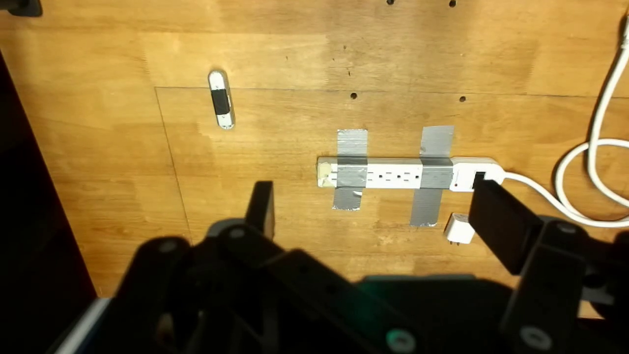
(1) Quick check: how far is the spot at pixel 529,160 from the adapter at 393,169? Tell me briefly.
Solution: Looks like 8.5 inches.
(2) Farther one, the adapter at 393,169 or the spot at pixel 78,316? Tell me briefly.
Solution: I think the spot at pixel 78,316.
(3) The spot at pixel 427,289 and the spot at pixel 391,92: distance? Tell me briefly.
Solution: Around 18.9 inches.
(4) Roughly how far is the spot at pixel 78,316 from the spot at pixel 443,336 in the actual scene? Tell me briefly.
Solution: Estimated: 33.9 inches.
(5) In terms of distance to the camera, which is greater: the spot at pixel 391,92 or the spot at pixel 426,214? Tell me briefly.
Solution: The spot at pixel 426,214 is more distant.
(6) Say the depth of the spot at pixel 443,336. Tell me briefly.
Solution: The depth is 3.0 inches.
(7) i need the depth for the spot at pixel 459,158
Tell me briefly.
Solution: 22.7 inches from the camera.
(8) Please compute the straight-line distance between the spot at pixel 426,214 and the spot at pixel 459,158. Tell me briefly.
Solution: ~4.6 inches
